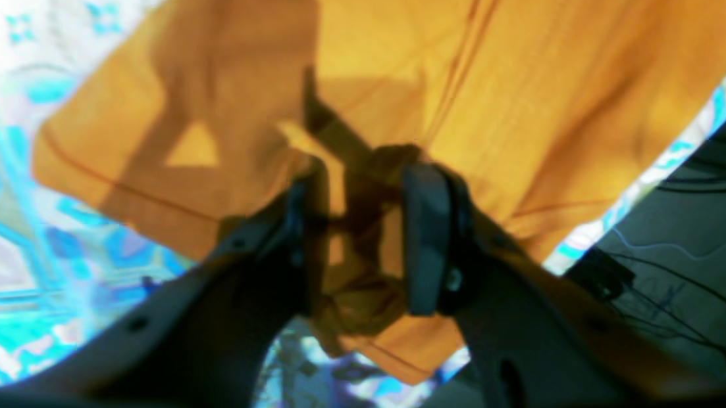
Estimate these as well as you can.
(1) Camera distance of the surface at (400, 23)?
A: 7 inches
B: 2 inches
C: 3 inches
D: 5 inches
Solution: D
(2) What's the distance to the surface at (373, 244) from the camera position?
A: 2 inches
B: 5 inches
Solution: B
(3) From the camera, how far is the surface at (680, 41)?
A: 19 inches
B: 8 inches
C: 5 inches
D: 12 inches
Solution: C
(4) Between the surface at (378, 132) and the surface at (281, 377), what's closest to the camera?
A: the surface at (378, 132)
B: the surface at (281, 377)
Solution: A
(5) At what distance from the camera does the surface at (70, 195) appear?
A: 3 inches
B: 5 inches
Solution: B
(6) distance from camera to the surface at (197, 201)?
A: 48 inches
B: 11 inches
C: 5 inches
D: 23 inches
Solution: C
